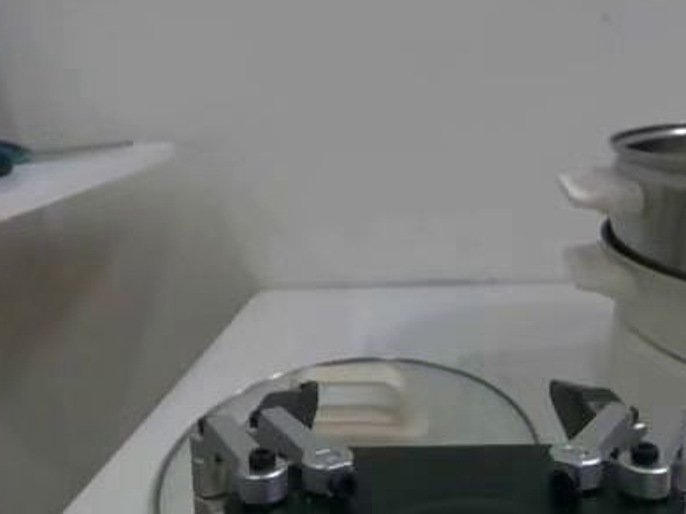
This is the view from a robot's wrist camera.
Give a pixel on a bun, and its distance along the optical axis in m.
No bun in this image.

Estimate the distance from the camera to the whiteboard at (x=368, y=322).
No whiteboard visible.

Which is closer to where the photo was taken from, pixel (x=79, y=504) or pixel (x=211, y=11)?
Pixel (x=79, y=504).

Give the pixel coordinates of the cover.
(x=348, y=402)

